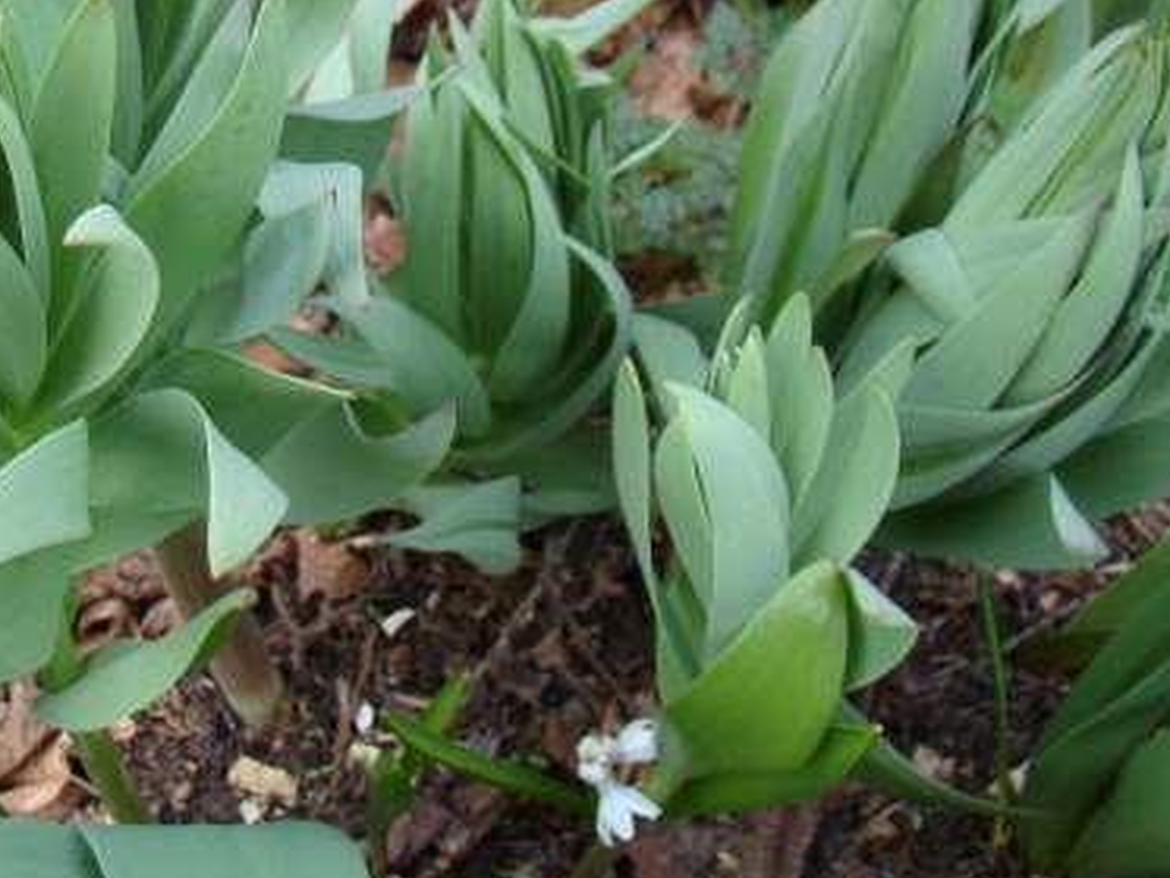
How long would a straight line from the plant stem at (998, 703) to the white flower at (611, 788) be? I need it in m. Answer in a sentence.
The plant stem at (998, 703) and the white flower at (611, 788) sit about 0.136 metres from each other.
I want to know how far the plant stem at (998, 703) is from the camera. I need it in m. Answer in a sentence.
The camera sees the plant stem at (998, 703) at a depth of 0.716 metres.
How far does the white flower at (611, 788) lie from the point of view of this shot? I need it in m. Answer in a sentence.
The z-distance from the camera to the white flower at (611, 788) is 0.638 metres.
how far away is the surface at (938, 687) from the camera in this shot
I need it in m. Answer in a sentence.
From the lens, the surface at (938, 687) is about 0.765 metres away.
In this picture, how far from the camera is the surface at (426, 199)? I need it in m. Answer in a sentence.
In this image, the depth of the surface at (426, 199) is roughly 0.689 metres.
